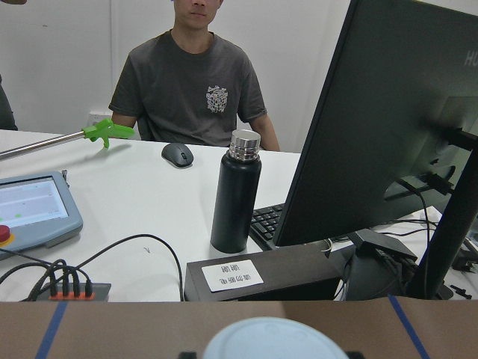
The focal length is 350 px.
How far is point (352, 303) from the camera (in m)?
0.44
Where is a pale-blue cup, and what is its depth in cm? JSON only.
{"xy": [269, 341], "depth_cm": 16.9}
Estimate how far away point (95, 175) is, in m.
0.81
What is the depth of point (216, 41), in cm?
123.8
